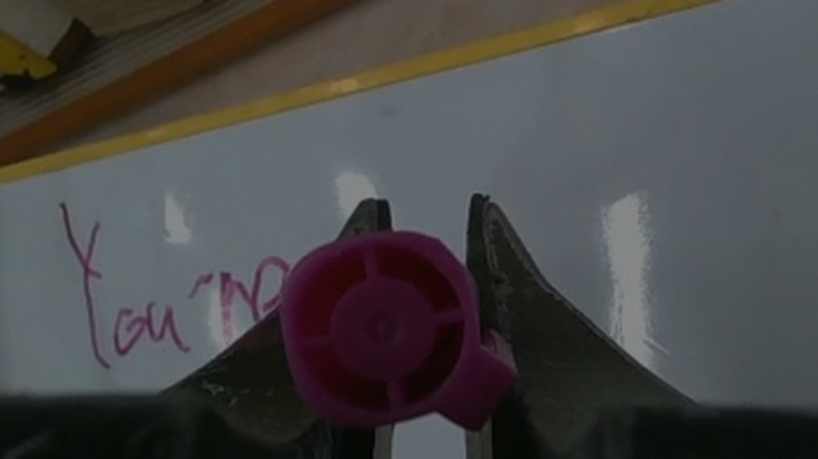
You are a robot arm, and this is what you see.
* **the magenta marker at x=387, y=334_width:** 0.016 metres.
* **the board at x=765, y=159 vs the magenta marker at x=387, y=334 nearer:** The magenta marker.
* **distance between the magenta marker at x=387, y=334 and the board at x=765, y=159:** 0.159 metres.
